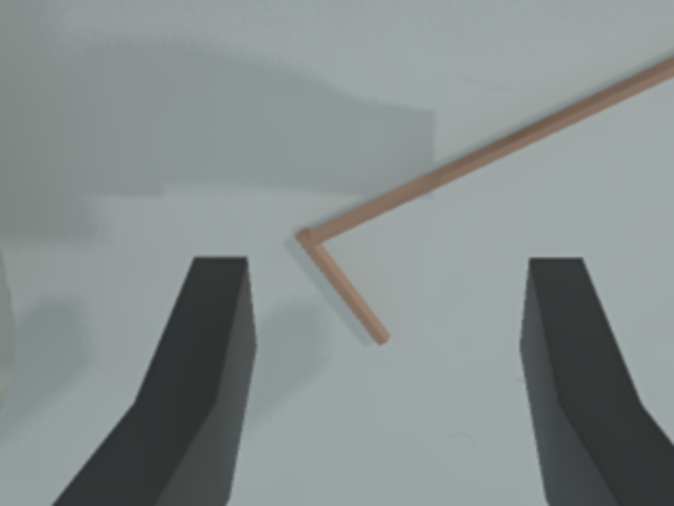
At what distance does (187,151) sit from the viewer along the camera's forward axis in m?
0.17

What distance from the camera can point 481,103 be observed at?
156 millimetres

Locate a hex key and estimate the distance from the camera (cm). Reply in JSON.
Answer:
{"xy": [479, 161], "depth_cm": 15.9}

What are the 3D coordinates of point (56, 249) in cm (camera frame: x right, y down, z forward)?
(-5.4, -0.1, 18.0)

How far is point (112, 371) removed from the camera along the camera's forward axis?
19.9cm

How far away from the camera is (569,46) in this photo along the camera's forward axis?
0.487 ft

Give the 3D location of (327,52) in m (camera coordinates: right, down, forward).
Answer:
(-0.002, -0.034, 0.152)

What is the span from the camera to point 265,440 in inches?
8.24

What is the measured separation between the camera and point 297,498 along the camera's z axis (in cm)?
22.1

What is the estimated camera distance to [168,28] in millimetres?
151

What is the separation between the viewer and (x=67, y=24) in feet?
0.50
